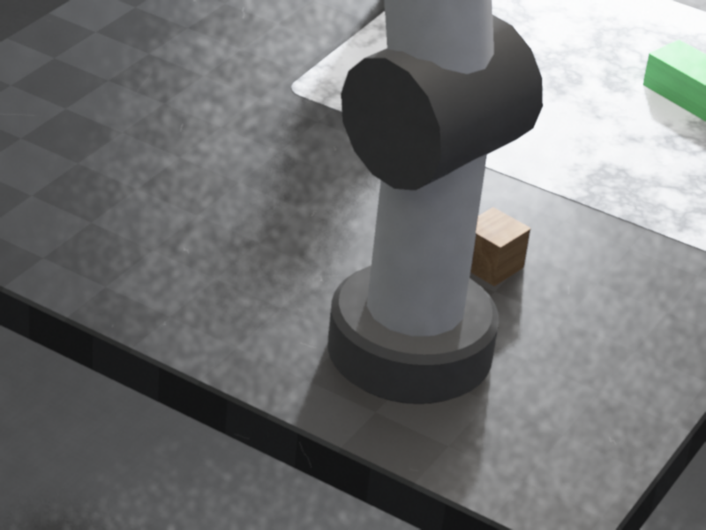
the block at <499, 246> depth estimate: 117 centimetres
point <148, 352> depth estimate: 111 centimetres
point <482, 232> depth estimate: 118 centimetres
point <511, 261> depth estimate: 119 centimetres
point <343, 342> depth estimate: 109 centimetres
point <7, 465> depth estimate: 201 centimetres
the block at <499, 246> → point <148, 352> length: 22 centimetres
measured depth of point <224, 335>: 113 centimetres
